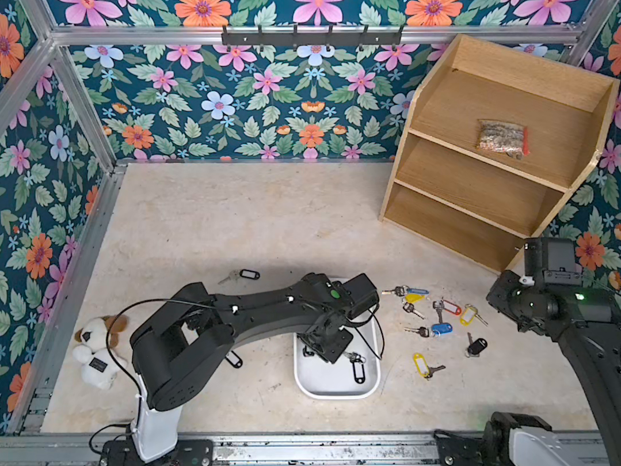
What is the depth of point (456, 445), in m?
0.762
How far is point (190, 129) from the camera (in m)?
1.184
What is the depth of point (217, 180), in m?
1.192
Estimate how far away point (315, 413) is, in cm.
81.0
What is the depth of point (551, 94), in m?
0.888
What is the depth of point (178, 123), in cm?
116.4
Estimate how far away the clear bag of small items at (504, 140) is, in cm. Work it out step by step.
Opposite edges: (478, 136), (531, 143)
Real size ≈ 9.7 cm
Apparent size = √((531 − 478)² + (143 − 136)²) = 53 px
Focal length ≈ 420 px
Distance = focal length × real size / apparent size = 420 × 9.7 / 53 = 76.9 cm
